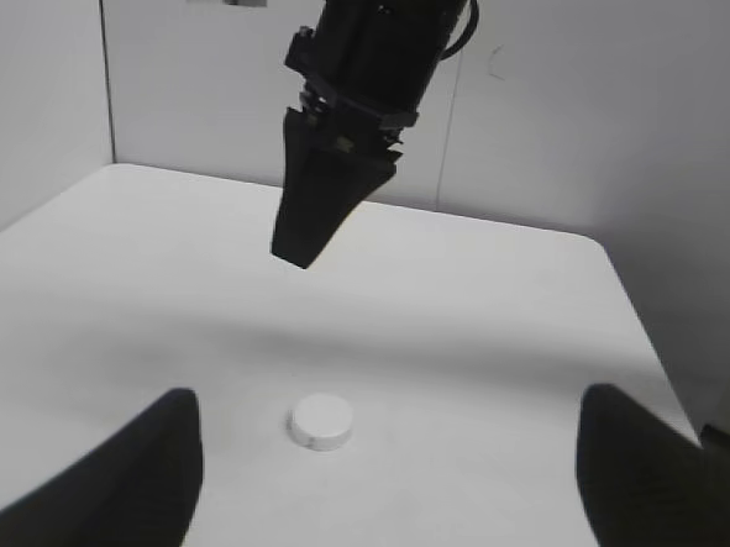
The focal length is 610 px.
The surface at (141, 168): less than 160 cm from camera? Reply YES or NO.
YES
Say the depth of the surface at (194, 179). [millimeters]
672 mm
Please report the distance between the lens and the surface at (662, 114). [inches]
24.0 in
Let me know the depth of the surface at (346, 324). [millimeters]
480 mm
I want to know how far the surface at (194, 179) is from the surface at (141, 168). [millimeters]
63 mm
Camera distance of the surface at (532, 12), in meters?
0.590 m
